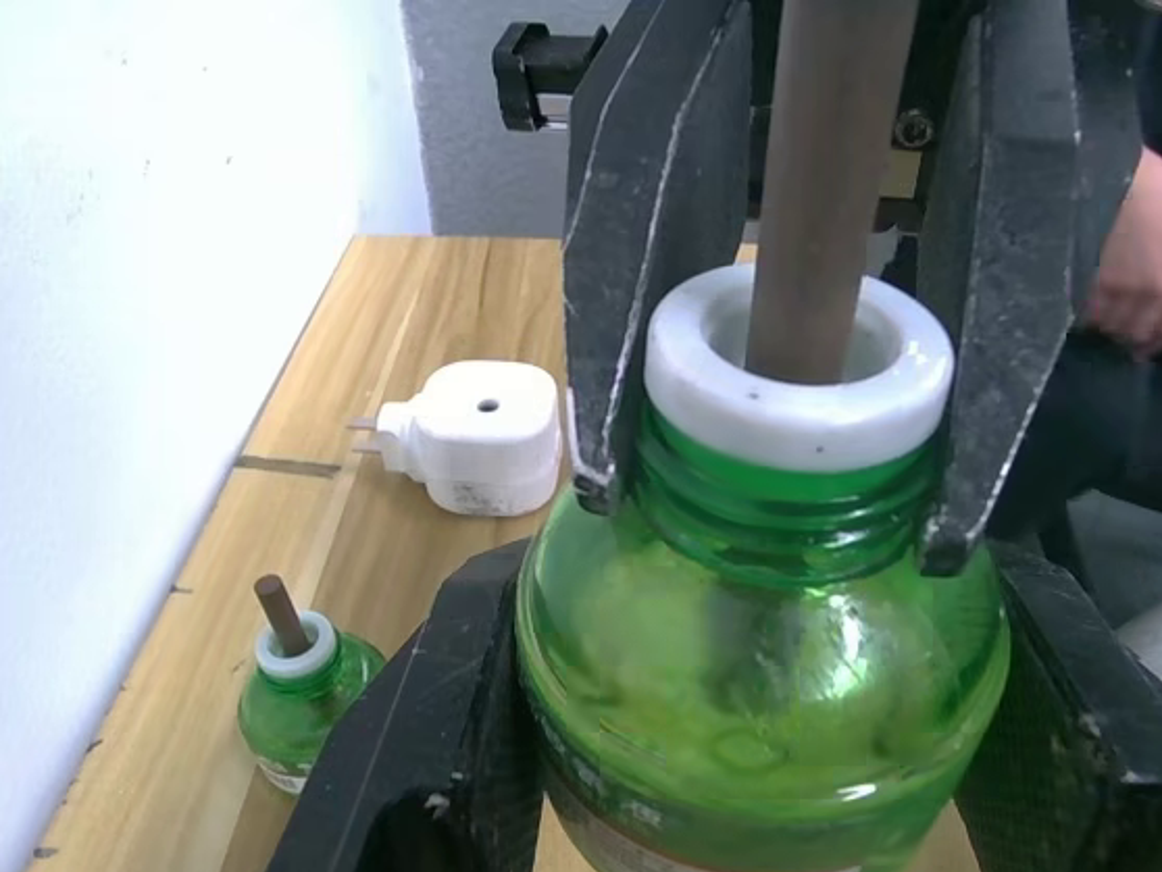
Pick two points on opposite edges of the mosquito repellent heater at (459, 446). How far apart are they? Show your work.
True size ~ 6.1 cm
Endpoints: (459, 363), (459, 513)
Size in the image = 513 - 363 = 150 px
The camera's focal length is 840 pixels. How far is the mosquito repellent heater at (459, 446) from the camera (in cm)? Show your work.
Distance = focal length * true size / size in the image = 840 * 6.1 / 150 = 34.2 cm
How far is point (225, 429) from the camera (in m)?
0.363
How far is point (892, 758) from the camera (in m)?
0.061
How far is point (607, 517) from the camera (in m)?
0.065
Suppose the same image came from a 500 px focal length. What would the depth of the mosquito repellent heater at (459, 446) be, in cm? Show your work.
Distance = focal length * true size / size in the image = 500 * 6.1 / 150 = 20.3 cm
